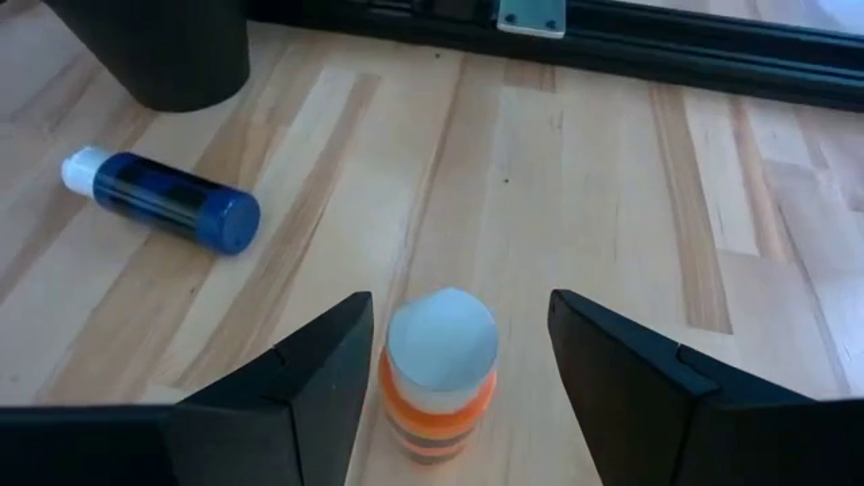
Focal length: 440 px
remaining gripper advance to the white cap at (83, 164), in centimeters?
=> 12.7 cm.
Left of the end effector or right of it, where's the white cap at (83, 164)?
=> Left.
